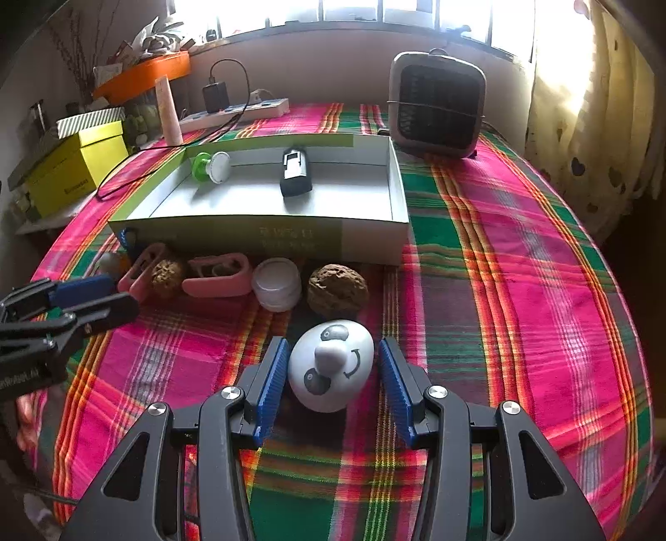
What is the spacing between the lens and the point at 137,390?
109 millimetres

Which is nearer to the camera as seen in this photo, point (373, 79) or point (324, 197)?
point (324, 197)

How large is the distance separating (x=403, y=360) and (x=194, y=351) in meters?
0.111

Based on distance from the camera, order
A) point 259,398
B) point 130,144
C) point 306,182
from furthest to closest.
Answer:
point 130,144 > point 306,182 > point 259,398

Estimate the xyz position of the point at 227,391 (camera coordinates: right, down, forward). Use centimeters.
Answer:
(-3.5, 3.8, 7.7)

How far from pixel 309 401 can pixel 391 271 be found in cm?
9.6

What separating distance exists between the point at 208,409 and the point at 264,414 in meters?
0.018

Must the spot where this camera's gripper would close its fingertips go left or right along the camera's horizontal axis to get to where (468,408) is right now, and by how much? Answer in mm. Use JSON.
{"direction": "right", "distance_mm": 46}

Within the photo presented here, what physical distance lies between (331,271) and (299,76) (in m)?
0.612

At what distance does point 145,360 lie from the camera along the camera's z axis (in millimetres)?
122

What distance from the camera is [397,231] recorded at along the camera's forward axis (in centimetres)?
13.9

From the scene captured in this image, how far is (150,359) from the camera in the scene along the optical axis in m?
0.122

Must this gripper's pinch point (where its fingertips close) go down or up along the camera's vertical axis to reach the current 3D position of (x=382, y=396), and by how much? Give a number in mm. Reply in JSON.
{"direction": "down", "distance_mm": 20}

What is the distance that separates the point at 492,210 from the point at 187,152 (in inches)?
13.58

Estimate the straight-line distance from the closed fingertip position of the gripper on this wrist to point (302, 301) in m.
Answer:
0.035

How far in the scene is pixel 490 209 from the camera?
20.6 centimetres

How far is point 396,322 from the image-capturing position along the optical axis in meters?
0.138

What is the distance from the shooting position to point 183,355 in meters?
0.125

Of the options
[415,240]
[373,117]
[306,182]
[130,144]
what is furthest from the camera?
[130,144]

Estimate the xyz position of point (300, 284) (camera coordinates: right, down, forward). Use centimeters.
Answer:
(-1.7, 0.3, 14.3)

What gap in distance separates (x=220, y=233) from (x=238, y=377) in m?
0.089

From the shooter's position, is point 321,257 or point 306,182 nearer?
point 321,257

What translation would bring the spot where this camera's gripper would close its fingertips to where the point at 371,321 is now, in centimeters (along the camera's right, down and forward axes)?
(2.1, -1.3, 1.0)

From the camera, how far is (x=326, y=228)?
0.468 feet

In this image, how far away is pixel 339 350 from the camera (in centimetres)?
10.0

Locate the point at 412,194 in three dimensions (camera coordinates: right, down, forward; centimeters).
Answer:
(7.4, -7.7, 21.7)

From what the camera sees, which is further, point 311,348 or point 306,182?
point 306,182
